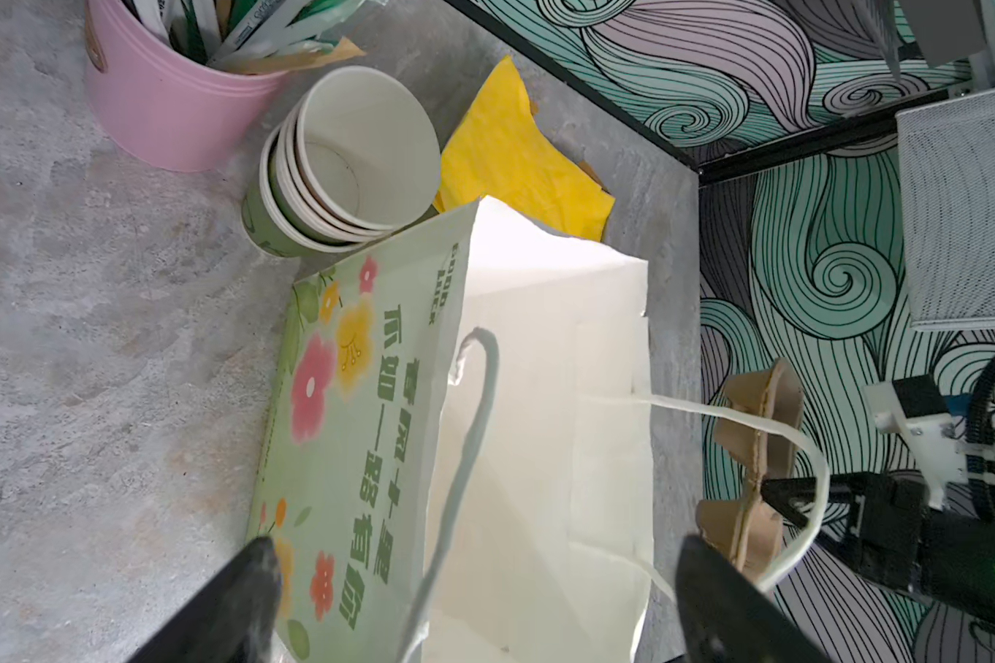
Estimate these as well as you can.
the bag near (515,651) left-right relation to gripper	right
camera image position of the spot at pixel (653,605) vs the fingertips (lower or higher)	lower
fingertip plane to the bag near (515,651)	3.5 in
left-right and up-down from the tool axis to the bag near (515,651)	0.8 in right / 8.0 in down
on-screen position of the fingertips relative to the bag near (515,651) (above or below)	above
